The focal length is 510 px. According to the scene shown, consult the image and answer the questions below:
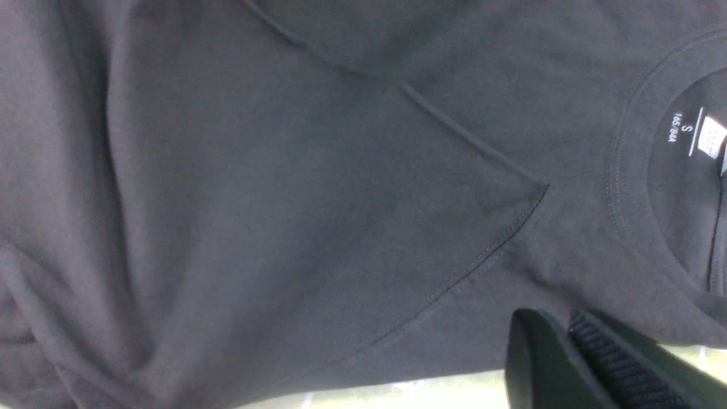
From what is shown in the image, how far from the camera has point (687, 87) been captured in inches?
12.08

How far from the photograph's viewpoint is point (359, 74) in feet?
0.86

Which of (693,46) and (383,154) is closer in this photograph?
(383,154)

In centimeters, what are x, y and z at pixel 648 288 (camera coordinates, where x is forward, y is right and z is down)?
(28.5, 15.1, 4.1)

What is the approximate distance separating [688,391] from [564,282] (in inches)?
7.93

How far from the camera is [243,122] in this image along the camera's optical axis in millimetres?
248

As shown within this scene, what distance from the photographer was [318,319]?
0.24 metres

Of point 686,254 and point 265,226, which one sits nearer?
point 265,226

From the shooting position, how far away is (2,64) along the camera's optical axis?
228mm

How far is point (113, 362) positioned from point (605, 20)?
1.023 feet

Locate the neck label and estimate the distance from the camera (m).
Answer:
(688, 130), 0.303 m

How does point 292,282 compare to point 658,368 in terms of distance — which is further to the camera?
point 292,282

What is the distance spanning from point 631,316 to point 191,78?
0.848ft

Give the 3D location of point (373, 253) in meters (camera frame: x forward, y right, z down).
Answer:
(0.254, 0.000, 0.020)

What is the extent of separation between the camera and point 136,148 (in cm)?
23.6

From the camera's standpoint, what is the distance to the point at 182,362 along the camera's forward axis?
8.99 inches

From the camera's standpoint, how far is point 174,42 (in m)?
0.25
